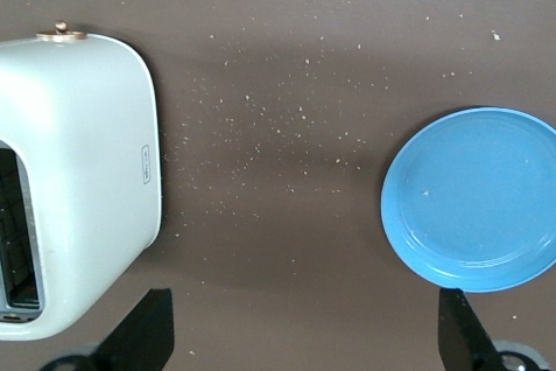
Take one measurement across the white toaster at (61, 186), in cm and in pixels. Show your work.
True span ≈ 24.0 cm
Edge pixels: (61, 32), (61, 331)
Span in pixels = 331 − 32 = 299 px
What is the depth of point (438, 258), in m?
0.475
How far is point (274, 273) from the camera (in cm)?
50.2
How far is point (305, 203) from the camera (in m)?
0.477
